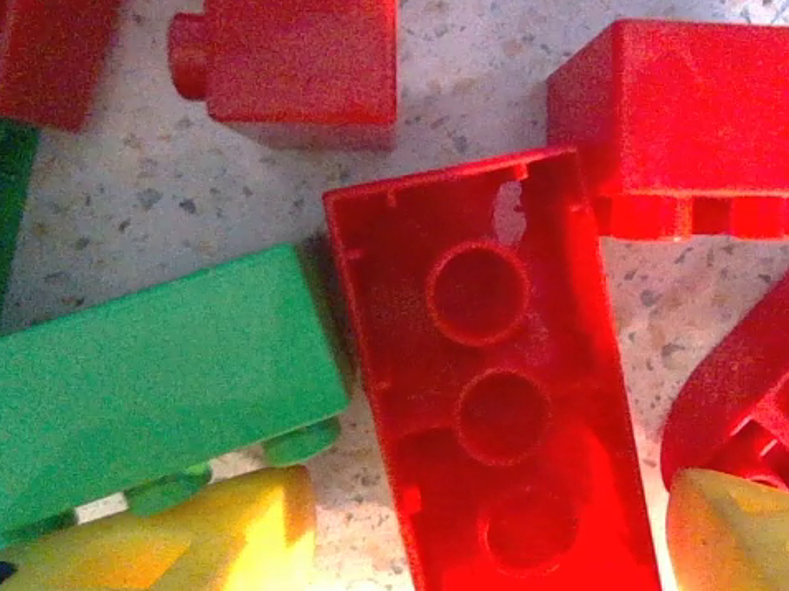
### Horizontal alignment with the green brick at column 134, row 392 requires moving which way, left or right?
left

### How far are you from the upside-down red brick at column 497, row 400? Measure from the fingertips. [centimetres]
around 2.0 centimetres

